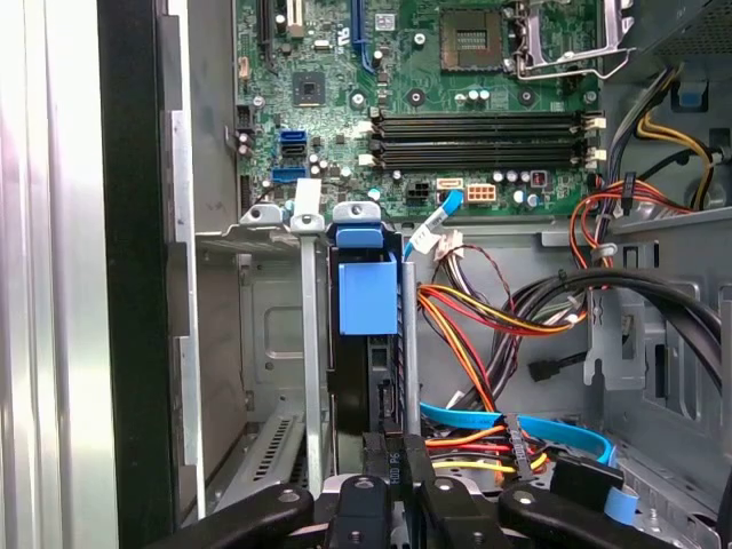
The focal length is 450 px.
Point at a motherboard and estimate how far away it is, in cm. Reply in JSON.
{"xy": [392, 102], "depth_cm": 30.6}
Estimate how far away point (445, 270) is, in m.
0.31
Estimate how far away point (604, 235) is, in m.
0.29
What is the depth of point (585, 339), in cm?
32.4
